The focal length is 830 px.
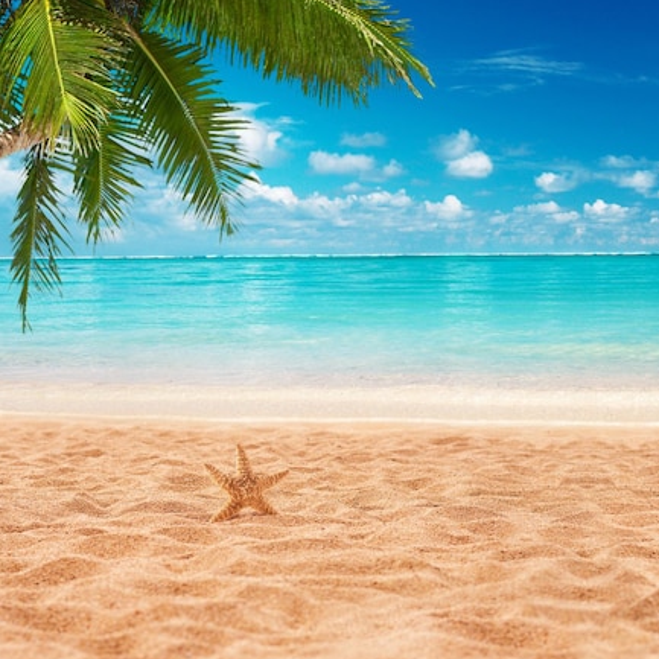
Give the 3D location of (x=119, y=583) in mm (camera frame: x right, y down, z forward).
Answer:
(-848, 1029, 3414)

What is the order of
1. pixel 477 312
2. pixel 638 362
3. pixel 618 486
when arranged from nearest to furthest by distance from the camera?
pixel 618 486, pixel 638 362, pixel 477 312

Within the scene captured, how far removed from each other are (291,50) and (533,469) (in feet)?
12.7

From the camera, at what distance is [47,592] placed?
11.0 ft

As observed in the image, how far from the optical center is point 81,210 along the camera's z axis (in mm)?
8592

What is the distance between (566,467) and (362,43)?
367 centimetres

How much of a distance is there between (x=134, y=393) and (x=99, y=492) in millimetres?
6251

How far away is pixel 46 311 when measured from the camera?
956 inches

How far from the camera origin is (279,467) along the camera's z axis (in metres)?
6.36

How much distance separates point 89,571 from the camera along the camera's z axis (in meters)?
3.65

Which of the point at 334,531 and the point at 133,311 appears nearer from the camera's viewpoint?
the point at 334,531

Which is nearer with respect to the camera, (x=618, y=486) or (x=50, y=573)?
(x=50, y=573)

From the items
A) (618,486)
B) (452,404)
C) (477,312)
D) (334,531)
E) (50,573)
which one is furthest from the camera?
(477,312)

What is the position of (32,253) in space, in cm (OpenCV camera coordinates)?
(-281, -72, 801)

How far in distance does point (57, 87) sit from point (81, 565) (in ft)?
10.8

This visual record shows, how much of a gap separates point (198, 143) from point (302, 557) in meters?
4.64

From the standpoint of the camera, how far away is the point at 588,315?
2112cm

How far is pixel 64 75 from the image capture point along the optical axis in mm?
5574

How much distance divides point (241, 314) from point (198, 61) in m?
16.0

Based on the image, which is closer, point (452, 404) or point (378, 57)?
point (378, 57)

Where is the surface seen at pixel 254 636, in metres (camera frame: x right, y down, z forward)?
(-0.25, 1.04, 2.85)

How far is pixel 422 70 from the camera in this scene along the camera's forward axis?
21.2 feet

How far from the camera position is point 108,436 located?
7.85 m
